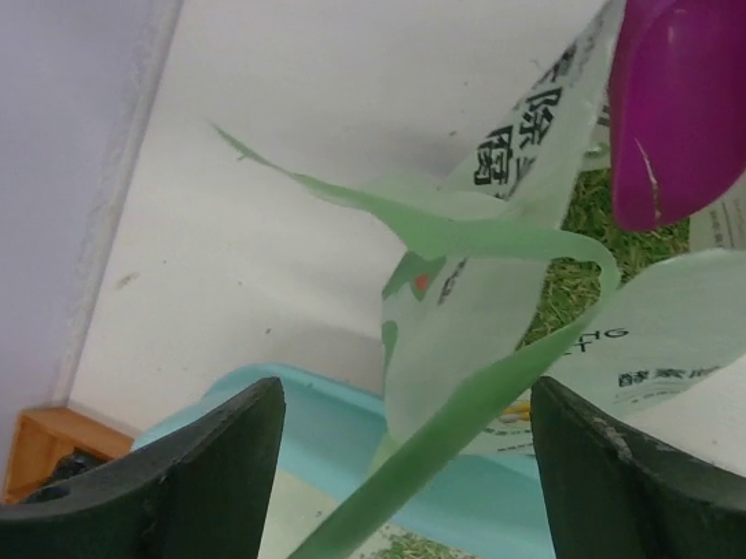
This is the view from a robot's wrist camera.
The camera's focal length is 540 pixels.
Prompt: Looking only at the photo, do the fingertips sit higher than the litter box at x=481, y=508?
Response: Yes.

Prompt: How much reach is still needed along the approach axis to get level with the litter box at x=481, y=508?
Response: 1.6 centimetres.

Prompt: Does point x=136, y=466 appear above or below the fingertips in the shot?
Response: Below.

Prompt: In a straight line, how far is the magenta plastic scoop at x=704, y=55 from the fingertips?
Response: 14.9 centimetres.

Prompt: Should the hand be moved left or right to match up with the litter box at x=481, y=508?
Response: Right.

